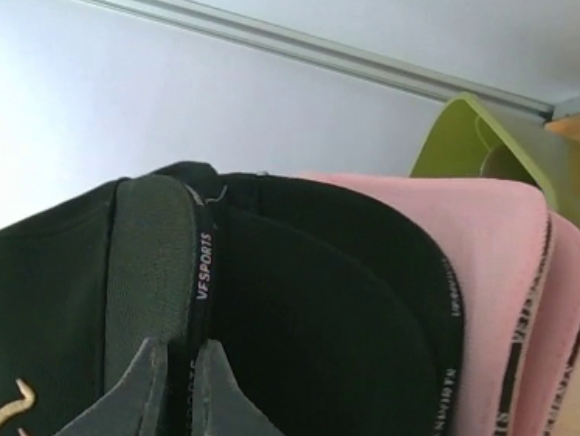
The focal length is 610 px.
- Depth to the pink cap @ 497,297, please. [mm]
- 191 millimeters
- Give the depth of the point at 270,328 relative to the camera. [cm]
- 18.2 centimeters
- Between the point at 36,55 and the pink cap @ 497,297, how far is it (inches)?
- 31.6 inches
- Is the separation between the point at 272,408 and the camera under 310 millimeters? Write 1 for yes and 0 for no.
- 1
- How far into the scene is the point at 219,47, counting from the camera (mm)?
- 874 millimeters
